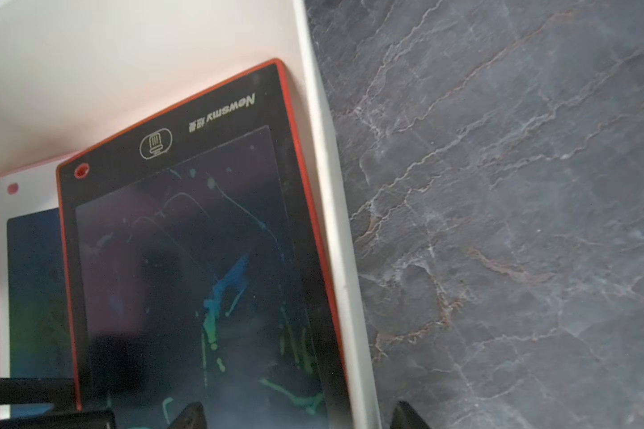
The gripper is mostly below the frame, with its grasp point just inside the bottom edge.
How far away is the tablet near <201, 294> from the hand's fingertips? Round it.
~7 centimetres
